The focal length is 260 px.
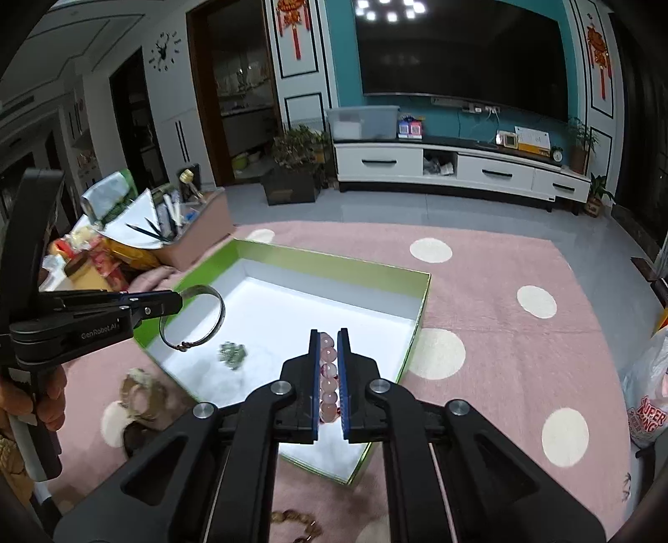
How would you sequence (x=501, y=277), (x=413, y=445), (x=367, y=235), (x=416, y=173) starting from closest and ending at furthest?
1. (x=413, y=445)
2. (x=501, y=277)
3. (x=367, y=235)
4. (x=416, y=173)

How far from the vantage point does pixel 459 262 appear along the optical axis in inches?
14.64

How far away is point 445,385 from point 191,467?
24.3 centimetres

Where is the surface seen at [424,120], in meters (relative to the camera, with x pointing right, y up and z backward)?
(0.715, 1.140, -1.611)

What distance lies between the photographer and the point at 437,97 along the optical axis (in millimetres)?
1426

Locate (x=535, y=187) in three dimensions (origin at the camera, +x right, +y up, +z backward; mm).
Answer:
(1471, 601, -1333)

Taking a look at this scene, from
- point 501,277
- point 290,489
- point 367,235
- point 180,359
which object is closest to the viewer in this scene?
point 290,489

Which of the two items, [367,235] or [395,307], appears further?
[367,235]

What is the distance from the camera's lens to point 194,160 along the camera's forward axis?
2368mm

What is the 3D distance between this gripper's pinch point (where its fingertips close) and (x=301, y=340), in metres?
0.171

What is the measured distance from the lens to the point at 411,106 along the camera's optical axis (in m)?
1.570

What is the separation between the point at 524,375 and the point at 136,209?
749 mm

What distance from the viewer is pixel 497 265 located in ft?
1.161

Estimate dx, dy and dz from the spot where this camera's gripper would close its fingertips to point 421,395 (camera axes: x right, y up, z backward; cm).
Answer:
(8.8, -8.4, -8.9)

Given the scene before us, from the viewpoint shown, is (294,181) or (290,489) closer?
(290,489)

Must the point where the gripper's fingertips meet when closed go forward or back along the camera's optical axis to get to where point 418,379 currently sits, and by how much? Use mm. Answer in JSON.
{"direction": "forward", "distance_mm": 103}

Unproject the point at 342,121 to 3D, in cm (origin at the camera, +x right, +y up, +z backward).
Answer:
(8.3, 101.4, -153.6)

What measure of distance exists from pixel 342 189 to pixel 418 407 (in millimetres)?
1912

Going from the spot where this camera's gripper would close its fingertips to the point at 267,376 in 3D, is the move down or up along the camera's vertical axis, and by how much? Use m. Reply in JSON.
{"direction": "down", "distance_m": 0.077}

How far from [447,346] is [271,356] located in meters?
0.198

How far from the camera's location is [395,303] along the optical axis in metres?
0.290

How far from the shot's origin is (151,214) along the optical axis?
44.9 centimetres

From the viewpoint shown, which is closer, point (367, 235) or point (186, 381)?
point (186, 381)

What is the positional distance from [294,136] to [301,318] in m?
1.804

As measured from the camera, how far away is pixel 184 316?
0.979ft

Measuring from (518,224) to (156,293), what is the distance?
5.842 ft

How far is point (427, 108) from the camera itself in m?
1.541
